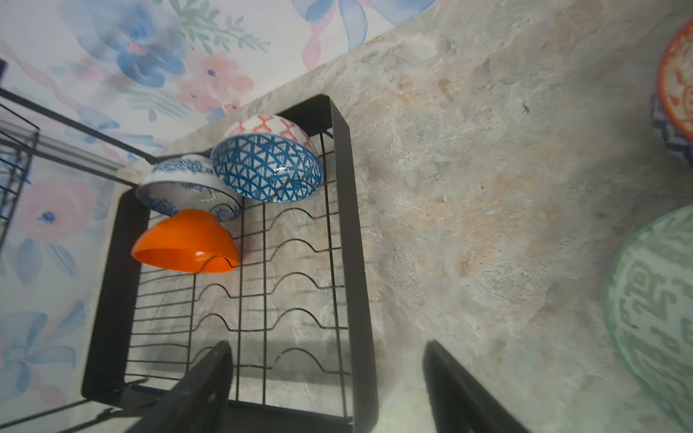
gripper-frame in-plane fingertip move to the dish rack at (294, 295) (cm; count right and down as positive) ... -3.7, 12.0
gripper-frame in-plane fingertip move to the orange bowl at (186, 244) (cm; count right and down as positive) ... -14.7, 5.2
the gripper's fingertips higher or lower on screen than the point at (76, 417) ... higher
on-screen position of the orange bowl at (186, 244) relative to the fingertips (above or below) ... above
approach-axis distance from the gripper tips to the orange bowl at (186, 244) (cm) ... 15.8
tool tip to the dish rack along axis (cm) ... 15.7
